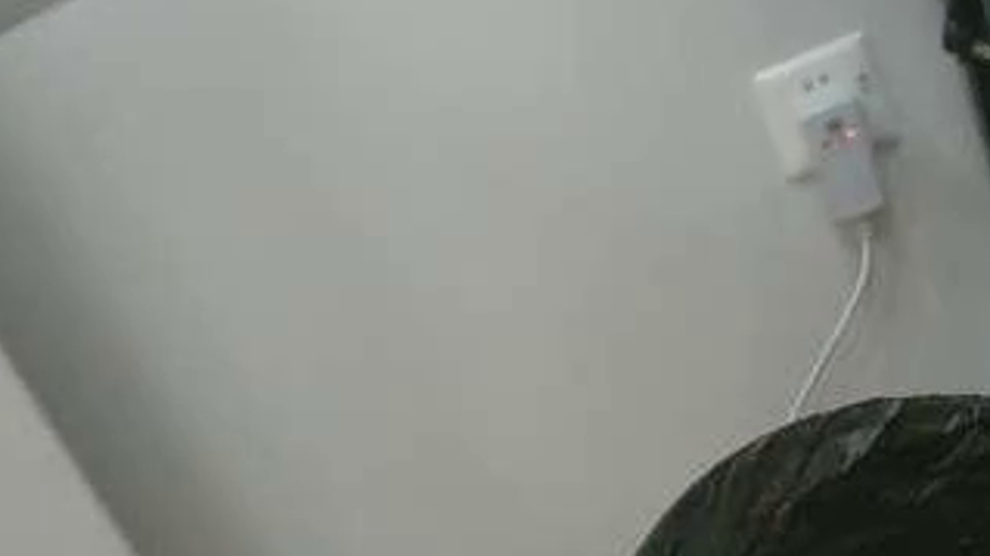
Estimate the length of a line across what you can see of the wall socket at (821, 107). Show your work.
Actual span: about 8.2 cm
Opposite edges: (769, 128), (876, 87)
Span in pixels = sqrt((876 - 769)^2 + (128 - 87)^2) = 115 px
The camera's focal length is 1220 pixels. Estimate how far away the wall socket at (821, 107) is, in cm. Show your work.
Distance from the camera = focal length * actual span / span in pixels = 1220 * 8.2 / 115 = 87.0 cm
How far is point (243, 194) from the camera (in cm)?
96.1
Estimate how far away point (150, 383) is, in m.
1.04
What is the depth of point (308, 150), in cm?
94.3
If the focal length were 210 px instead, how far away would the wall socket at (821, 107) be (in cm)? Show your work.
Distance from the camera = focal length * actual span / span in pixels = 210 * 8.2 / 115 = 15.0 cm
